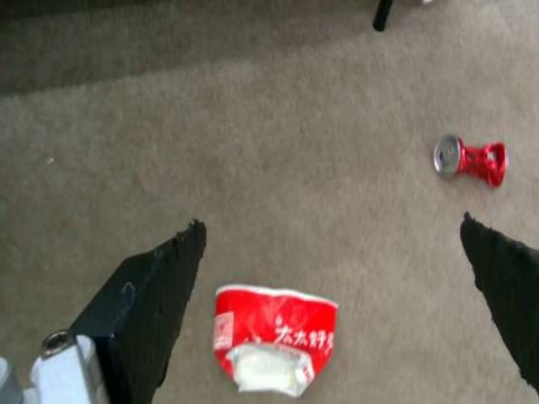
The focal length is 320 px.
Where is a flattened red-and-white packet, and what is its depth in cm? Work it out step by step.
Position in the image: (274, 347)
Endpoints: (214, 335), (332, 347)
Apparent span = sqrt((332 - 214)**2 + (347 - 335)**2) = 119 px
Real span ~ 14.4 cm
Distance from the camera = focal length * real span / apparent span = 320 * 14.4 / 119 = 38.7 cm
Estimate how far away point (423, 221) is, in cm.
49.7
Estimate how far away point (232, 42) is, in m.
0.556
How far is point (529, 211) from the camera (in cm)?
53.3
